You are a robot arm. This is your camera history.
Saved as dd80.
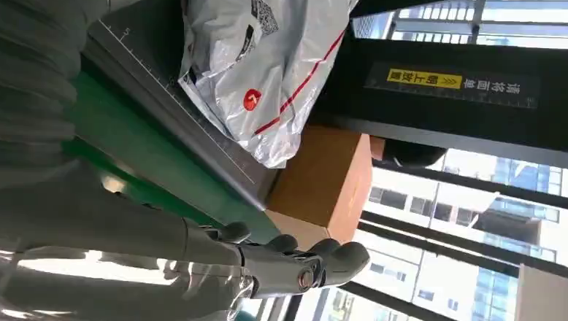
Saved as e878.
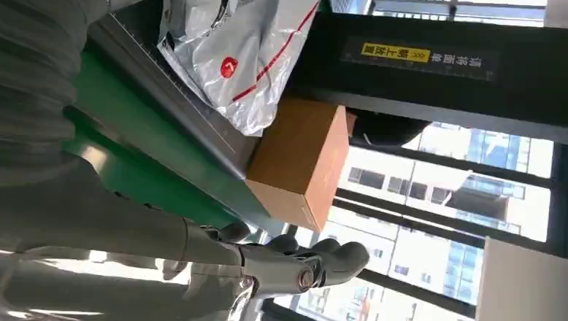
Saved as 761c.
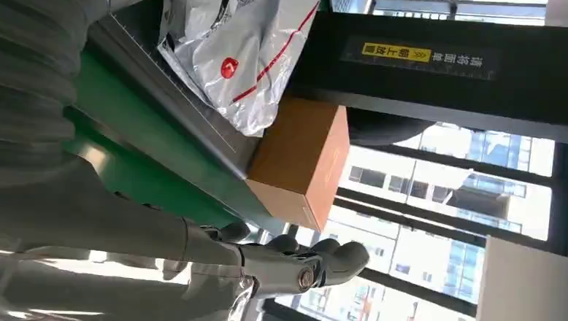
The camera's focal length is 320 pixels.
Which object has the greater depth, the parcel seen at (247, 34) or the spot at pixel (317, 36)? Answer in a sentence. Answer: Of the parcel seen at (247, 34) and the spot at pixel (317, 36), the one farther from the camera is the spot at pixel (317, 36).
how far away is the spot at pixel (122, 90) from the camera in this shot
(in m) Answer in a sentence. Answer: In camera coordinates, the spot at pixel (122, 90) has a depth of 0.271 m.
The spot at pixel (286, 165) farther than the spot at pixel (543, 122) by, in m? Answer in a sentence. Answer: How much farther the spot at pixel (286, 165) is than the spot at pixel (543, 122) from the camera: 0.137 m.
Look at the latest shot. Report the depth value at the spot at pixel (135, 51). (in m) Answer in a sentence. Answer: The spot at pixel (135, 51) lies at roughly 0.242 m from the camera.
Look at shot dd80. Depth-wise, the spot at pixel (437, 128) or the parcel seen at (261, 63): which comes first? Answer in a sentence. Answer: The spot at pixel (437, 128) and the parcel seen at (261, 63) differ in depth, and the closer of them is the parcel seen at (261, 63).
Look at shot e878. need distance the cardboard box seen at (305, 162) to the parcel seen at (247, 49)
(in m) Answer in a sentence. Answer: Going straight from the cardboard box seen at (305, 162) to the parcel seen at (247, 49) covers 0.242 m.
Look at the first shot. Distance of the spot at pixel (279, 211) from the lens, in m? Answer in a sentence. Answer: From the lens, the spot at pixel (279, 211) is about 0.495 m away.
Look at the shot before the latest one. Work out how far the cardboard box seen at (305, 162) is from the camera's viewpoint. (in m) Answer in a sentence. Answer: The cardboard box seen at (305, 162) sits 0.519 m from the camera.
